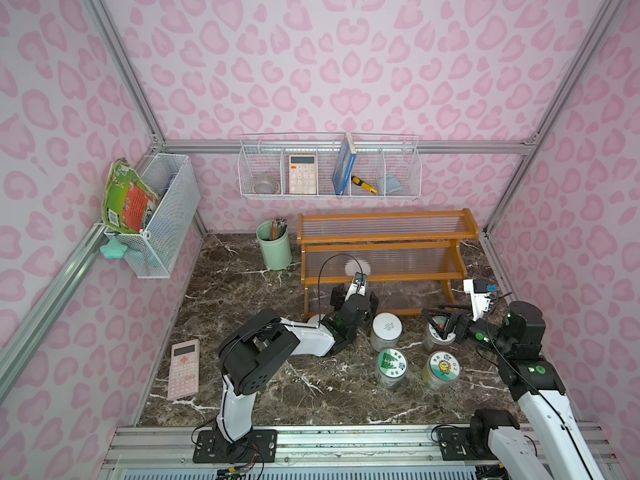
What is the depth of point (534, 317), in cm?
55.8
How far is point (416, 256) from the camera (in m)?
1.155
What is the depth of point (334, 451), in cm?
74.5
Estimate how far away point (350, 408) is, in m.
0.810
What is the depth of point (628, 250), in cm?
71.2
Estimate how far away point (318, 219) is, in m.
0.873
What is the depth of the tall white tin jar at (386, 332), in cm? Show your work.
Edges: (372, 332), (401, 332)
Real span ≈ 8.2 cm
Span in the image = 401 - 372 = 29 px
Focal length ≈ 300 px
Depth = focal length · real span / span in the image = 300 · 8.2 / 29 = 84.8 cm
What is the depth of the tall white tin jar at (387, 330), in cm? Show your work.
Edges: (387, 313), (387, 348)
Real span ≈ 10.0 cm
Span in the image = 348 - 313 = 35 px
Depth = focal length · real span / span in the image = 300 · 10.0 / 35 = 85.7 cm
